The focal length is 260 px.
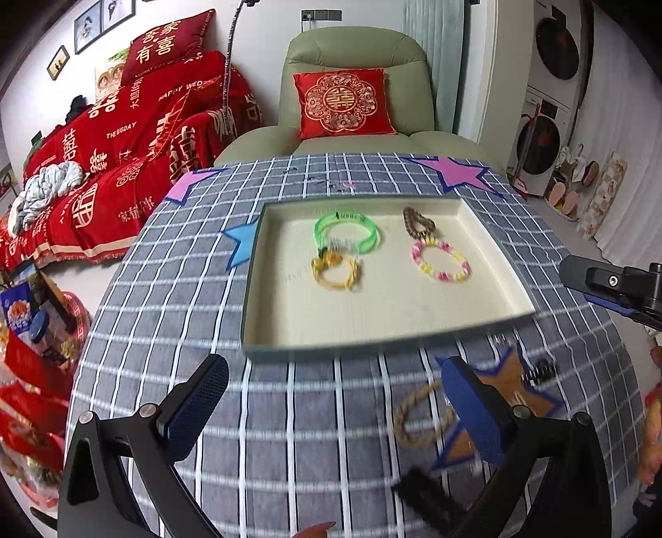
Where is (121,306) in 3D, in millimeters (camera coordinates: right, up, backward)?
(-279, -30, -249)

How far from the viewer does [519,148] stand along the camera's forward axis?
1.152m

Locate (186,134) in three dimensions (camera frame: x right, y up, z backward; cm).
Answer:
(-54.4, 55.1, -71.0)

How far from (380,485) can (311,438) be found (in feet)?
0.217

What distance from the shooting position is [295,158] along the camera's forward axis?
1.669 ft

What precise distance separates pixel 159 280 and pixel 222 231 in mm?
115

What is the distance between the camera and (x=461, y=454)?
6.04 inches

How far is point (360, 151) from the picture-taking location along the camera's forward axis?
2.622ft

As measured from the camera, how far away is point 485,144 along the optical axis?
1003mm

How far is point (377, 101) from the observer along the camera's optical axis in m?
0.890

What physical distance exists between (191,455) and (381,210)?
361 millimetres

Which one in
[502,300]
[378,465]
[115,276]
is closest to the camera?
[378,465]

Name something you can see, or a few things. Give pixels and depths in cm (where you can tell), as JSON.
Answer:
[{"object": "red cushion", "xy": [343, 103], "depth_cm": 87.9}, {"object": "tan rope bracelet", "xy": [416, 418]}, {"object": "red-covered sofa", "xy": [123, 165]}, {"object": "green bangle", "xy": [346, 232]}, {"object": "brown bead bracelet", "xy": [418, 221]}, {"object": "cream tray", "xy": [372, 331], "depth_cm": 23.1}]

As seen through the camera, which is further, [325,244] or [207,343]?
[325,244]

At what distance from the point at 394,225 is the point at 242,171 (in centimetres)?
34.9

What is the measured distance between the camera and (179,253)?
12.29 inches

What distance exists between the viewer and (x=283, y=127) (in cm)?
93.3

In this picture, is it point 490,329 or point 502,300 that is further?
point 502,300
